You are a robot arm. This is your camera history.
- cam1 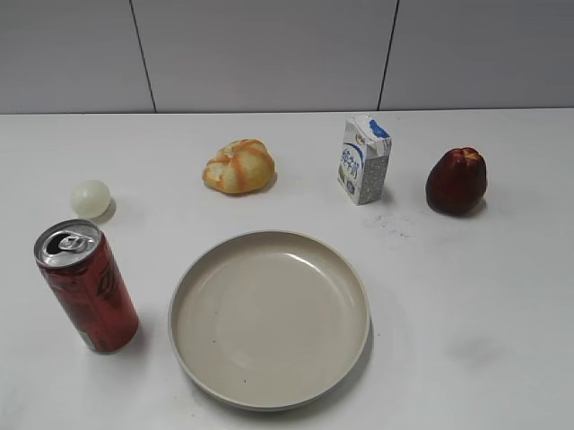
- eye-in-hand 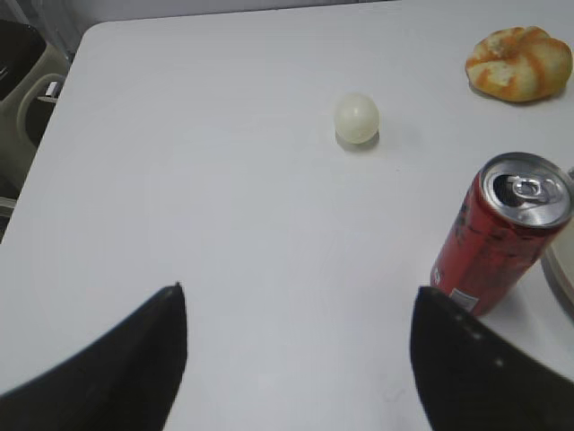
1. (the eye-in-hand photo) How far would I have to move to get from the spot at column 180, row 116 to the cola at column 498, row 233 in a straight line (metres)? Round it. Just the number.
0.38
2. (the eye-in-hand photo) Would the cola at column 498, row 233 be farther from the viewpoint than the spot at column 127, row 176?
nope
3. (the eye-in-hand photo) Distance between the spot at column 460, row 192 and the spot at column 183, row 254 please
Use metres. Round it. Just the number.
0.28
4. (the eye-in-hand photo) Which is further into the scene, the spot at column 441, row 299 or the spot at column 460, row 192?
spot at column 460, row 192
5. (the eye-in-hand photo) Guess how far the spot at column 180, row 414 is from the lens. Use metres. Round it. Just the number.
0.34
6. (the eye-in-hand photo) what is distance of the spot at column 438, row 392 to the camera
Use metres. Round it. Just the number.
0.10
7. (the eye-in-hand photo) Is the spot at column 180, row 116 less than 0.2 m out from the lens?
nope
